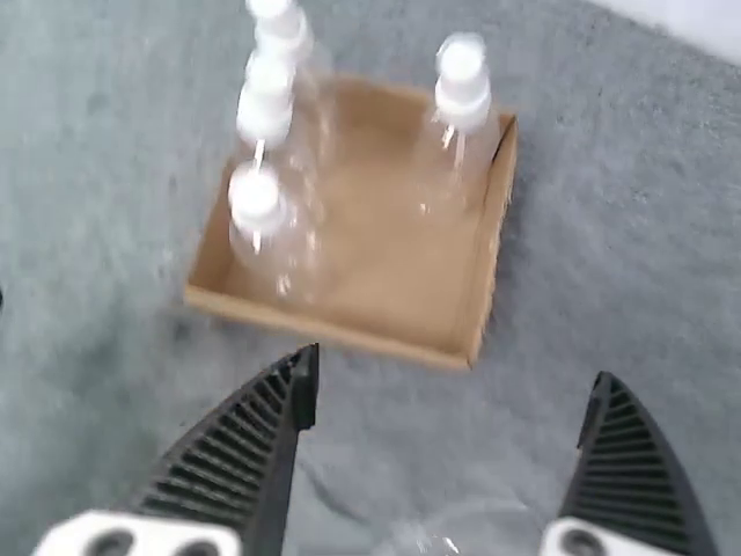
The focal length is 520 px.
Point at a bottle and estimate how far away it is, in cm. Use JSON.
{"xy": [438, 178], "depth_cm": 35.4}
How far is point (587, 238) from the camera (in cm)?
34.3
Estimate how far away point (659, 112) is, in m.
0.374
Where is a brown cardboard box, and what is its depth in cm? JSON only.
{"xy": [410, 295], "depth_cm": 32.8}
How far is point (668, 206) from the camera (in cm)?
35.0
